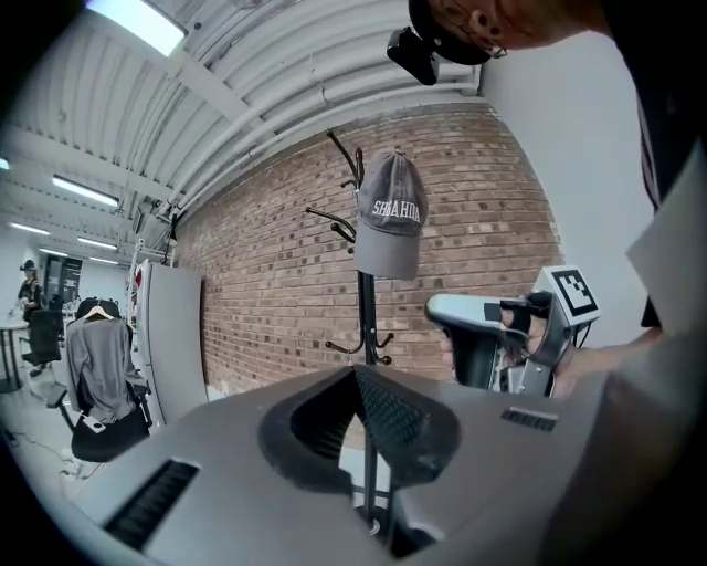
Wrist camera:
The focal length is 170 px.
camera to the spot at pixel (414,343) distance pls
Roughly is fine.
72 cm
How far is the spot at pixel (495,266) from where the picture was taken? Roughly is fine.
64 cm
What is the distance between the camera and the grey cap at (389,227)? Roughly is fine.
28 cm
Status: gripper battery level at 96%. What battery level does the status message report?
The reported battery level is 96%.
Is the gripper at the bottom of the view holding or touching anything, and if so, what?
The gripper does not appear to be holding or touching any object.
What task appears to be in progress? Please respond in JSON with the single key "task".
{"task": "retrieving a cap from a coat rack or hanging it there"}
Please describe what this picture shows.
The picture shows a wide-angle indoor view from a gripper facing a dark coat stand with a cap on it in front of a brick wall, with a person holding a handheld device on the right and office furniture in the background on the left.
